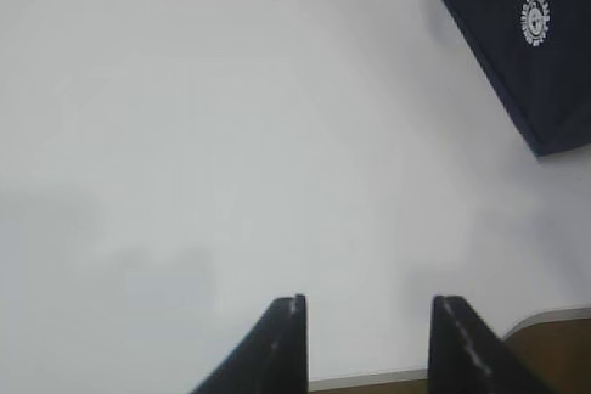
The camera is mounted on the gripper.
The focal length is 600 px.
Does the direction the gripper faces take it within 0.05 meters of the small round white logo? No
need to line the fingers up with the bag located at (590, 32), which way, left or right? Right
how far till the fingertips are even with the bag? 0.229 meters
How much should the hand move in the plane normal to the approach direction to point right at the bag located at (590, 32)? Right by 0.119 meters, up by 0.035 meters
